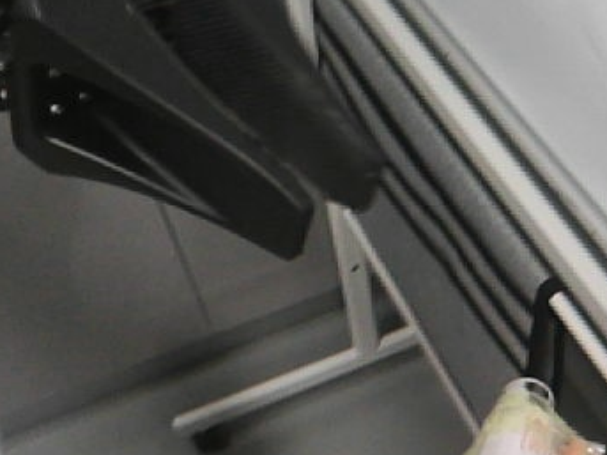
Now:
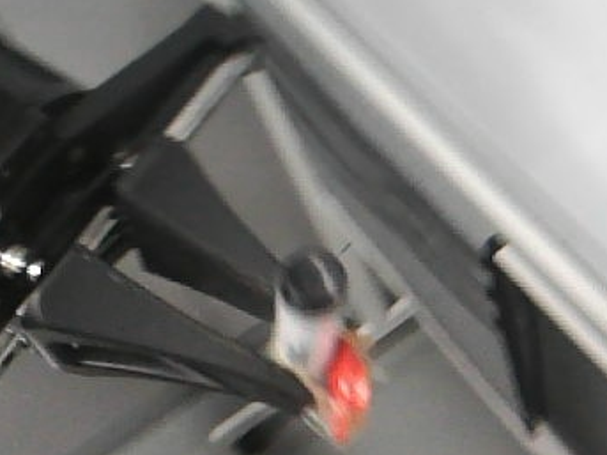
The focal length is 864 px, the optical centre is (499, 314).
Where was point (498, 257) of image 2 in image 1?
[551, 303]
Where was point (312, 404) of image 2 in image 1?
moved
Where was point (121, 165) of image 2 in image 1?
moved
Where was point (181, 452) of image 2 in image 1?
[138, 431]
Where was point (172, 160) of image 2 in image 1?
moved
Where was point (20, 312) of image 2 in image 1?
moved
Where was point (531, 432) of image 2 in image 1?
out of view
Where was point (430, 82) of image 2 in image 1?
[544, 105]
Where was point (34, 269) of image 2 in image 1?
moved
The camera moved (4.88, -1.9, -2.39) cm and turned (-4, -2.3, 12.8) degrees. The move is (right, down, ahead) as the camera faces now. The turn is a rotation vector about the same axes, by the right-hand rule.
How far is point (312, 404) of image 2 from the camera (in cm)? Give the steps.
Same point in image 1: it moved, so can't triangulate
Depth ≈ 22.8 cm
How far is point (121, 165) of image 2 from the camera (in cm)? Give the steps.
Same point in image 1: it moved, so can't triangulate
Depth ≈ 22.6 cm
